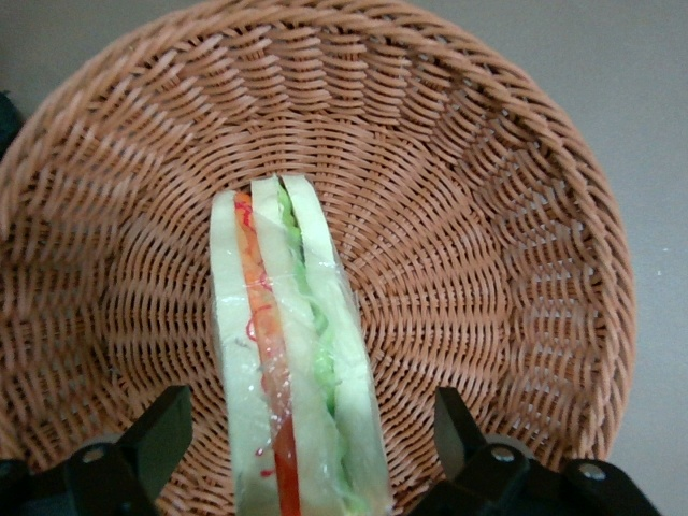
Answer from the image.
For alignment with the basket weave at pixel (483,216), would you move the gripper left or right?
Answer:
I'm going with right.
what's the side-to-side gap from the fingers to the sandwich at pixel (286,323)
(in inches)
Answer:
Just about 0.3 inches left.
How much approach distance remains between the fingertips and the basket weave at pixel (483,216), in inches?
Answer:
About 2.7 inches, forward only.
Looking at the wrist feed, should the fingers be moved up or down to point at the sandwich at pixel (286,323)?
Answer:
Move the hand up.
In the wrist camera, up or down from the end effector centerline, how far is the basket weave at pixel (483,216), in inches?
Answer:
Shift 2.6 inches up to line up.
